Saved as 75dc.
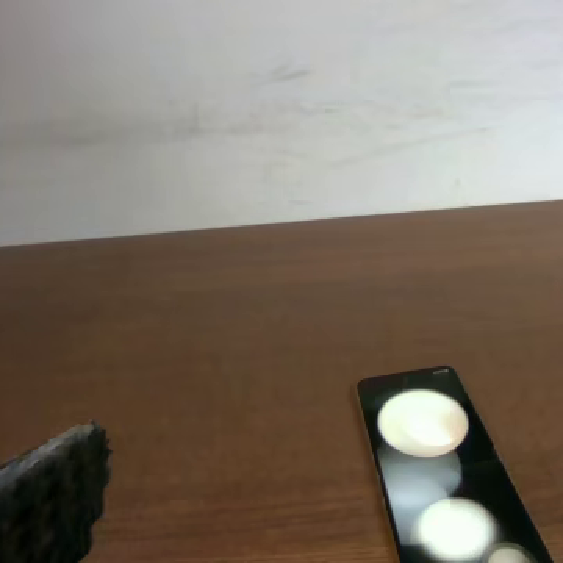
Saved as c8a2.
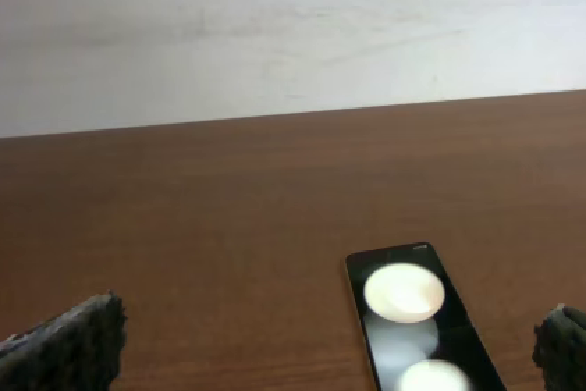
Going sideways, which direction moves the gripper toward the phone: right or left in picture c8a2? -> Right.
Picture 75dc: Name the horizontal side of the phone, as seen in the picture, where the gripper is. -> Left.
